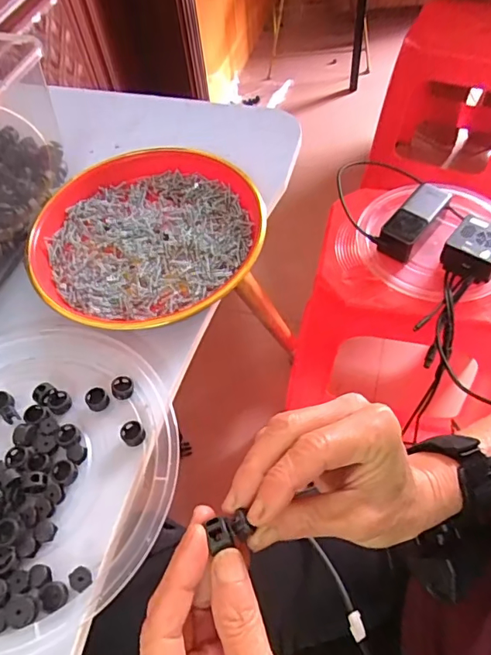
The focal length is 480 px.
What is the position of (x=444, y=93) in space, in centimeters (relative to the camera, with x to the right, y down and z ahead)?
(58.2, -68.4, 140.2)

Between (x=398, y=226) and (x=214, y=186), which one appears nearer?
(x=214, y=186)

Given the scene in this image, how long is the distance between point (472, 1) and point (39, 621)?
143.9cm

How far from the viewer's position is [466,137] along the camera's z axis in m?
1.523

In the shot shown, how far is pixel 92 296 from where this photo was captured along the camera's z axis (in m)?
0.432

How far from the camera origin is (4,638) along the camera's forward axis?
11.22 inches

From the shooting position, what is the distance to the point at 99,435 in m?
0.367

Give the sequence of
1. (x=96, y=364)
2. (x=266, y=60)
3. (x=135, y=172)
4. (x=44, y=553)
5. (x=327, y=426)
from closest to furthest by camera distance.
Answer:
(x=327, y=426) < (x=44, y=553) < (x=96, y=364) < (x=135, y=172) < (x=266, y=60)

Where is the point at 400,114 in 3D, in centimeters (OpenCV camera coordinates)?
(39.3, -54.3, 122.3)

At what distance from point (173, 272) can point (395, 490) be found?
0.281 meters

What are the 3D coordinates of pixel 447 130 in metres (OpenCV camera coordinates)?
(0.636, -0.621, 1.513)

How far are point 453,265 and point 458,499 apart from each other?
1.566ft

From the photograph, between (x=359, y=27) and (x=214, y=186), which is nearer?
(x=214, y=186)

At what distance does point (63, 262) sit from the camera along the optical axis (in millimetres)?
463

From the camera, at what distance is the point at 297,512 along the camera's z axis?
0.223 meters

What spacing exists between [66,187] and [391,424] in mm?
409

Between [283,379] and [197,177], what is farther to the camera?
[283,379]

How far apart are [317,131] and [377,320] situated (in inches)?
54.36

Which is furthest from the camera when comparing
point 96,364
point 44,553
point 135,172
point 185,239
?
point 135,172

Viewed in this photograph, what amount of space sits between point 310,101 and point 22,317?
1.692m

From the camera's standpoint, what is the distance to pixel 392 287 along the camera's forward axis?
28.21 inches

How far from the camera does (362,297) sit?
706 mm

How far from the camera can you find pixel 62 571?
0.311 meters
